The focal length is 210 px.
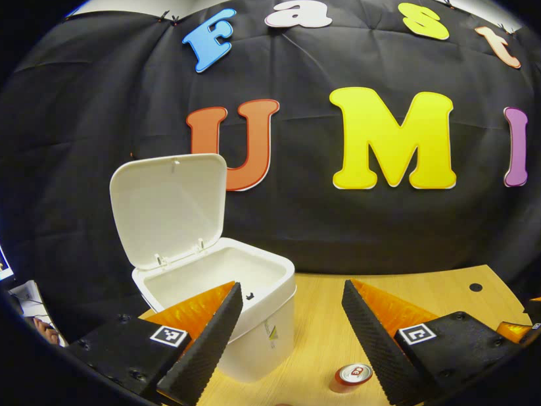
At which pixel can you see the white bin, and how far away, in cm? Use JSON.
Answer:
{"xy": [261, 330], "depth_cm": 23.3}

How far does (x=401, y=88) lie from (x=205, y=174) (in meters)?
0.522

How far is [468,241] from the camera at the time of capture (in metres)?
0.412

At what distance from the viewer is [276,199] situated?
0.570 meters

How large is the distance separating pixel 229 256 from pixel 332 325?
0.315 metres

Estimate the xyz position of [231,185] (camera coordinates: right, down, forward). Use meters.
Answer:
(-0.114, -0.056, 0.607)

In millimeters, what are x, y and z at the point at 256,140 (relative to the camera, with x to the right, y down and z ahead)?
(-41, -195, 558)

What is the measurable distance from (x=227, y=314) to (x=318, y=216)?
0.459 meters

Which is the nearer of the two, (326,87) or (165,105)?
(326,87)

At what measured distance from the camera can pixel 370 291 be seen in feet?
0.374

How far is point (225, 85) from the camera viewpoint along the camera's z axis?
577 mm

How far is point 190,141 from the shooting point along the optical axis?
2.123 feet

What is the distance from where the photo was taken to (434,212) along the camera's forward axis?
42.6cm

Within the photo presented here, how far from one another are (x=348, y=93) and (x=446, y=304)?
70.1cm

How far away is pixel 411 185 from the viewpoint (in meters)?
0.430

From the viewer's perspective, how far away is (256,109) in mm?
546

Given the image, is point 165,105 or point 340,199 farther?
point 165,105

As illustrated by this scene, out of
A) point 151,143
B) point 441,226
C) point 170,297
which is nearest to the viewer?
point 170,297

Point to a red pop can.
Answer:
(352, 376)
